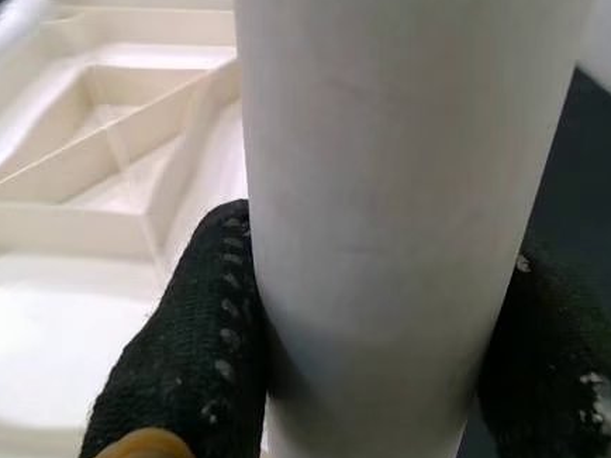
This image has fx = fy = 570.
sensor-to-surface at column 545, row 344 distance: 66 mm.
the surface at column 272, row 13 → the surface at column 545, row 344 length: 48 mm.
true distance the surface at column 86, row 157 to the surface at column 135, row 407: 309 mm.
farther item, the surface at column 272, row 13 vs the surface at column 86, row 157: The surface at column 86, row 157.
depth of the surface at column 135, row 407: 58 mm.
